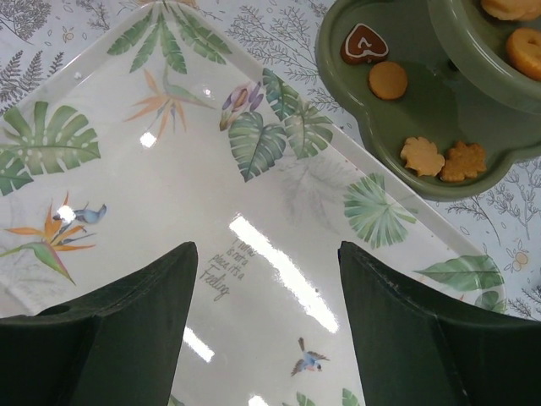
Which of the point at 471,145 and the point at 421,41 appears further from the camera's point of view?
the point at 421,41

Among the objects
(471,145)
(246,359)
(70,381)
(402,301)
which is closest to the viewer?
(70,381)

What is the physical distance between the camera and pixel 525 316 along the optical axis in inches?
12.25

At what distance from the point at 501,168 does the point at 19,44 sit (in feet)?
1.602

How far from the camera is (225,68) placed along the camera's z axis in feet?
1.084

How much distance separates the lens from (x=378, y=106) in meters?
0.336

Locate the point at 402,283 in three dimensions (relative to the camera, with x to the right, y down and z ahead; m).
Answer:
(0.038, 0.022, 0.094)

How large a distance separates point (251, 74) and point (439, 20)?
18.0 centimetres

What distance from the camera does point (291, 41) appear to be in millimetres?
349

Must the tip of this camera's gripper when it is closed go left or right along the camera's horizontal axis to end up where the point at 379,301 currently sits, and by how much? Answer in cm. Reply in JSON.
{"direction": "right", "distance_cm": 3.3}

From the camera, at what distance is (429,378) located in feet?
0.217

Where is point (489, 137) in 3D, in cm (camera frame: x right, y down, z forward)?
(22.5, -7.1, 33.9)

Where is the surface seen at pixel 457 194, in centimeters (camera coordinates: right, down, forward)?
(17.8, -1.1, 31.5)

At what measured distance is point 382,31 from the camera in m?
0.355

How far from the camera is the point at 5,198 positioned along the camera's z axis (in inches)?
11.22

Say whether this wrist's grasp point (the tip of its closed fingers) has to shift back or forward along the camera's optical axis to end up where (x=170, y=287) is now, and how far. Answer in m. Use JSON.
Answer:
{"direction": "back", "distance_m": 0.039}

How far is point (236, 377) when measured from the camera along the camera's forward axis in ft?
0.889

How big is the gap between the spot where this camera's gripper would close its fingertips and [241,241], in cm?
14.7

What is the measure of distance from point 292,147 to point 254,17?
0.154 metres

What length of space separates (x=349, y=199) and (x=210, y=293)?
0.152 m

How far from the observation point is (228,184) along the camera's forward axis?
304 millimetres

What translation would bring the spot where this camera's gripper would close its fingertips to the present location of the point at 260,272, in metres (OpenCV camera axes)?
(-0.007, 0.038, 0.141)

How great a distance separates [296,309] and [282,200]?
9.7 centimetres

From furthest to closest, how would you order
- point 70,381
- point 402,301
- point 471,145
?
point 471,145 > point 402,301 > point 70,381

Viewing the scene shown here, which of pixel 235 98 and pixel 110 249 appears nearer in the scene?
pixel 110 249

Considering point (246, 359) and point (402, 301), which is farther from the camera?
point (246, 359)

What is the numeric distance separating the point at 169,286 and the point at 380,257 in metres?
0.237
